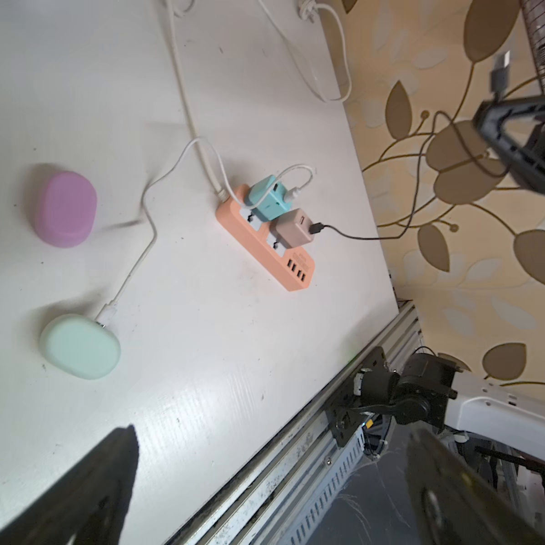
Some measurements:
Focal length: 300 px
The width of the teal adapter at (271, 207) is 4.3 cm.
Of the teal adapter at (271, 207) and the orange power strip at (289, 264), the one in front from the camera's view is the teal adapter.
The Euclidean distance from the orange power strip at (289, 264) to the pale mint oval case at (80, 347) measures 25.7 cm.
